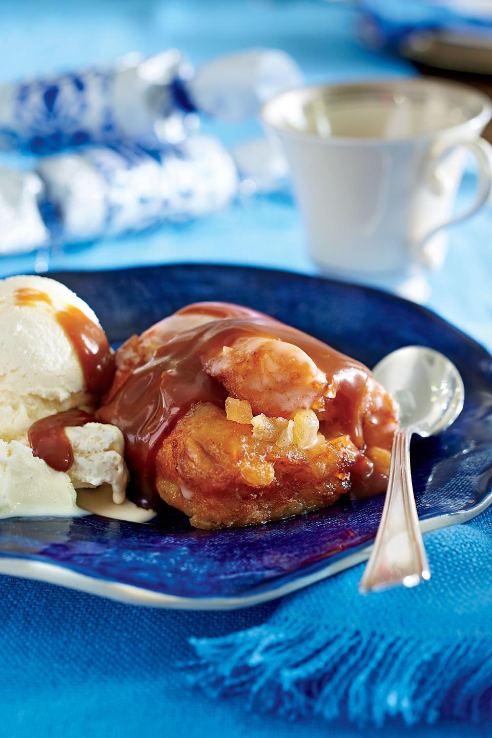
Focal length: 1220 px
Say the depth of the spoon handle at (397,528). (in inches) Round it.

15 inches.

